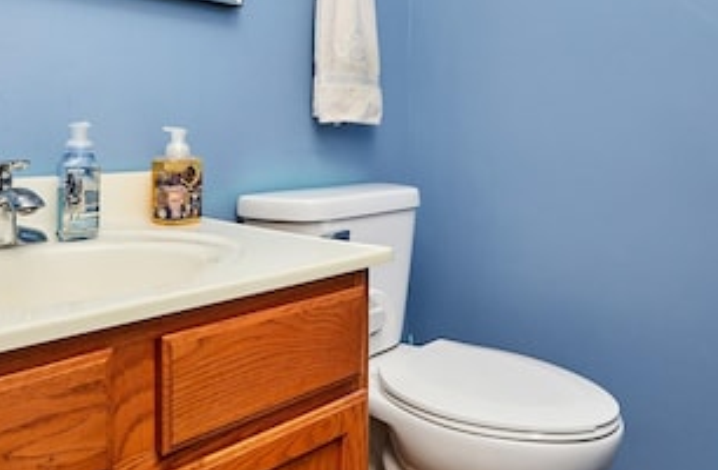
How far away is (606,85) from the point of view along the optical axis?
1388 mm

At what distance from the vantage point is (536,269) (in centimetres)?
157

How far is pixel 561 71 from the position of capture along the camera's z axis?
1.45 metres

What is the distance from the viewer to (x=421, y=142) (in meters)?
1.74

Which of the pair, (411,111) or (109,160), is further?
(411,111)

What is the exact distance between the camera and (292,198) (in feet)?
4.32

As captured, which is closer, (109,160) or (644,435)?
(109,160)

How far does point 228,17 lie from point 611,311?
40.7 inches

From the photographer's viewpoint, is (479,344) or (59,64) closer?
(59,64)

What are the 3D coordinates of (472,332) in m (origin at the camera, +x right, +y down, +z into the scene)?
(0.29, 0.24, 1.71)

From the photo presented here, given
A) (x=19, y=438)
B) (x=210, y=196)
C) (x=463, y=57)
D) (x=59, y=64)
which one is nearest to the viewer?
(x=19, y=438)

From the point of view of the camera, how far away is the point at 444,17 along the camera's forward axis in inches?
64.8

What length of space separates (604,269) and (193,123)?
36.7 inches

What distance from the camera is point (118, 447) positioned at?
26.1 inches

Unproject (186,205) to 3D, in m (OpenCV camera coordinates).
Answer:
(-0.29, -0.06, 1.14)

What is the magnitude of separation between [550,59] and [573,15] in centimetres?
11

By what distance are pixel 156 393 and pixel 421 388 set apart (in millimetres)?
615

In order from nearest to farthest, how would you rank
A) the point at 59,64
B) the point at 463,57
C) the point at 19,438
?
the point at 19,438 → the point at 59,64 → the point at 463,57

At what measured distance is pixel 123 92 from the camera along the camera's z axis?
1.14 meters

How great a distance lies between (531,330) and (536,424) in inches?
21.6

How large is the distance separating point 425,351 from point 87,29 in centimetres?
89

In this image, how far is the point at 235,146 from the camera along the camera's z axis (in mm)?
1339

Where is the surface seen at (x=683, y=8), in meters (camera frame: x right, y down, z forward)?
(0.67, -0.47, 1.26)
